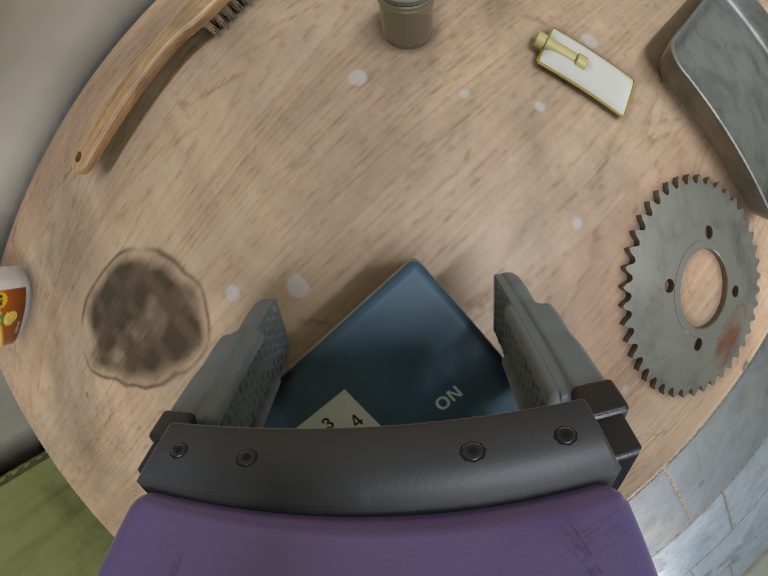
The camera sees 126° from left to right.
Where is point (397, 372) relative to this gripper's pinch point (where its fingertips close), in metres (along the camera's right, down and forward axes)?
(0.005, 0.023, -0.014)

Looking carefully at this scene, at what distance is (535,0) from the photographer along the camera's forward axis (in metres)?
0.176

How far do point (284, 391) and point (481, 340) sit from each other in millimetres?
87

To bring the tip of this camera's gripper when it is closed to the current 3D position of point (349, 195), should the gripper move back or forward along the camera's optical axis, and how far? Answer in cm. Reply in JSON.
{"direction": "forward", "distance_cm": 5.0}

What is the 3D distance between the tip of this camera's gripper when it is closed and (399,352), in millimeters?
21

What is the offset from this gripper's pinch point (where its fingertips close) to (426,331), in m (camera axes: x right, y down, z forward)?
(0.016, 0.006, -0.017)

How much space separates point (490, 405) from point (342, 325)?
2.79 inches

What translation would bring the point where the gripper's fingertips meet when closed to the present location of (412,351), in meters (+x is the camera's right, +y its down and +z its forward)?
(0.010, 0.014, -0.015)

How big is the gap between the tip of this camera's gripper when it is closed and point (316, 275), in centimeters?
7.3

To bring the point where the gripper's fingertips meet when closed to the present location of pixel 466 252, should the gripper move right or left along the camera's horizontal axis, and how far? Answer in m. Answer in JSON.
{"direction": "right", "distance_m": 0.047}

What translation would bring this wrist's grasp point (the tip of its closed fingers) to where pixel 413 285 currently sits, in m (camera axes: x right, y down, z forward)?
(0.010, -0.012, -0.018)

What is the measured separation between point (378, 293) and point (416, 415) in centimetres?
5.4

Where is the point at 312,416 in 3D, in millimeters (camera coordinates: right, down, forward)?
(-31, 56, 144)

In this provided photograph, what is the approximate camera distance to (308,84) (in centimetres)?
19.7

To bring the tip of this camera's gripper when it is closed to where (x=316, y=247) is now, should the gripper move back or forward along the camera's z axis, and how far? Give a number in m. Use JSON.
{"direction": "forward", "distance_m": 0.055}

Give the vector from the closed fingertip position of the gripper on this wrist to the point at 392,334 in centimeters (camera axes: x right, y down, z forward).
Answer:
(0.2, 0.7, -1.5)

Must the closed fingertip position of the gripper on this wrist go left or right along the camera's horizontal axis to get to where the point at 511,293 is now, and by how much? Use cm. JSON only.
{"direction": "right", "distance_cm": 4.7}

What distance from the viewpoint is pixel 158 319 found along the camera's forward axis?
222 mm

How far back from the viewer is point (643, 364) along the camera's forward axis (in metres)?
0.191

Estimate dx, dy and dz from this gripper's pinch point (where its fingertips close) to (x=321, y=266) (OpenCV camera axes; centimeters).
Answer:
(-3.9, -2.4, 5.5)
